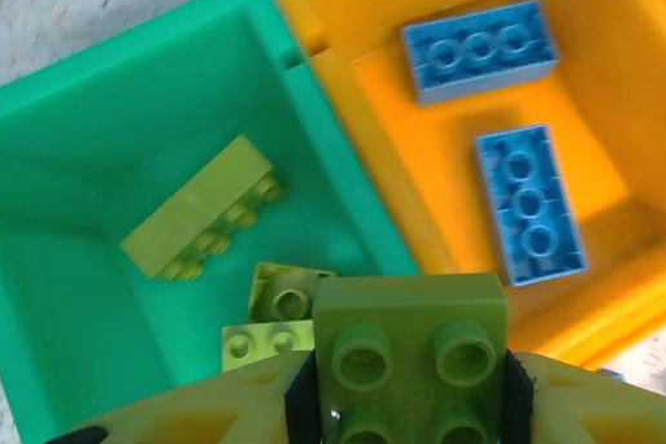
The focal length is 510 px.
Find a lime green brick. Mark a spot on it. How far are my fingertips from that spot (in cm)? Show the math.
Where the fingertips would meet: pixel (410, 377), depth ≈ 9.3 cm
Lime green brick: pixel (409, 329), depth ≈ 8.2 cm
Forward = object depth − fingertip depth = 8.2 − 9.3 = -1.1 cm
Right of the fingertips ≈ 0.0 cm
Down from the fingertips ≈ -1.2 cm
Total distance = √(forward² + right² + down²) = √((-1.1)² + 0.0² + (-1.2)²) = 1.6 cm
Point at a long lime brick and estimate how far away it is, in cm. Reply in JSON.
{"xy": [196, 225], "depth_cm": 19.5}
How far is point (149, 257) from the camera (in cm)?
19.2
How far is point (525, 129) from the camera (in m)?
0.214
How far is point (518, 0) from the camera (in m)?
0.244
